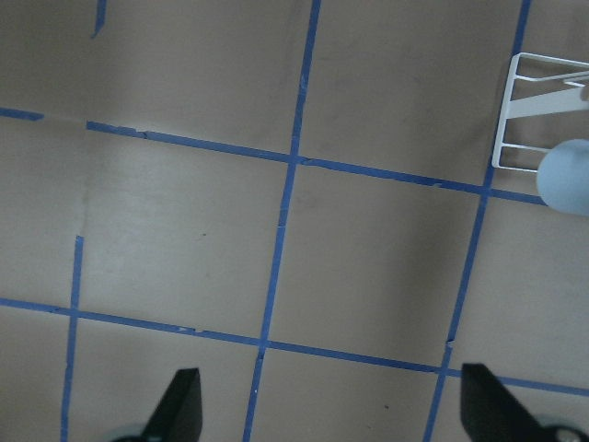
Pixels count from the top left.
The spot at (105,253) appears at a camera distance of 53.7cm.
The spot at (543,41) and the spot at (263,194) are 37.2cm apart.
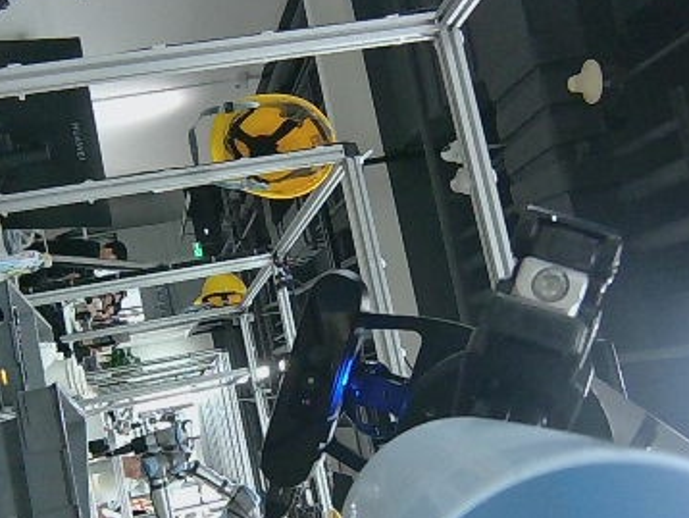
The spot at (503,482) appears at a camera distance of 14.4cm.
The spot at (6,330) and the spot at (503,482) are 210.6cm apart.
